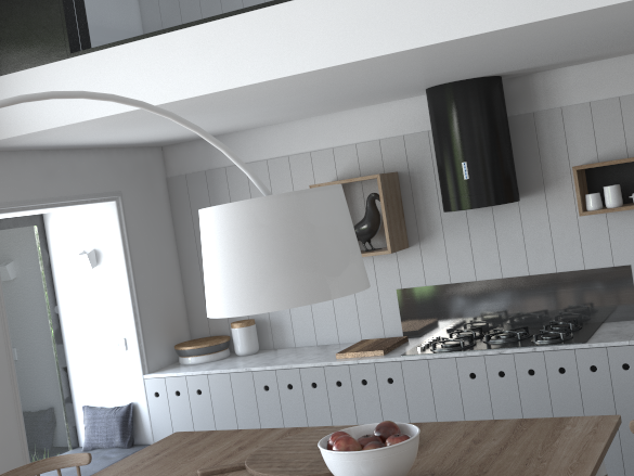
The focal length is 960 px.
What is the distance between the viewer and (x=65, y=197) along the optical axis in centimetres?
539

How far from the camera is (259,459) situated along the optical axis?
3.43m

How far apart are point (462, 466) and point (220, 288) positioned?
1083mm

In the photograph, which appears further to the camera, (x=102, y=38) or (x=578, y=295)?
(x=578, y=295)

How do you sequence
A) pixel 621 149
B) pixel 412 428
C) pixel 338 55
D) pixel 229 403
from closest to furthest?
pixel 412 428 → pixel 338 55 → pixel 621 149 → pixel 229 403

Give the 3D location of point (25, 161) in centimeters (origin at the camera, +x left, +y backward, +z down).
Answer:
(157, -514, -42)

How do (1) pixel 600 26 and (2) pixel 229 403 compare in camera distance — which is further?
(2) pixel 229 403

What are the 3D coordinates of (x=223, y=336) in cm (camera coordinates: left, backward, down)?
(60, -618, 63)

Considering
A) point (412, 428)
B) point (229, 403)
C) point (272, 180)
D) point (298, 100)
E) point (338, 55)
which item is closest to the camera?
point (412, 428)

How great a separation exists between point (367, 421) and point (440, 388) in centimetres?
47

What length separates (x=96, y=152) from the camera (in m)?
5.70

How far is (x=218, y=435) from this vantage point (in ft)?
13.1

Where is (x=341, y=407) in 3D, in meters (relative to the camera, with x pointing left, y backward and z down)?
(-0.14, -5.31, 0.93)

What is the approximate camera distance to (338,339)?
5906 millimetres

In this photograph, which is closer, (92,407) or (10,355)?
(10,355)

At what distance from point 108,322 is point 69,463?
2.21 m

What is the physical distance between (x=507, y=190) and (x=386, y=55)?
1.67 m

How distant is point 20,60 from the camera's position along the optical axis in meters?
4.33

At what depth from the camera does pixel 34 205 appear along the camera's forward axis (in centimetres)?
515

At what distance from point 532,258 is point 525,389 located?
0.83 m

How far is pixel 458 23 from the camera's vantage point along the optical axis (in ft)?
11.3

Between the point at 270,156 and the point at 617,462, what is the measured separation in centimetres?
270

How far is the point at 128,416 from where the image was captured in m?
5.88
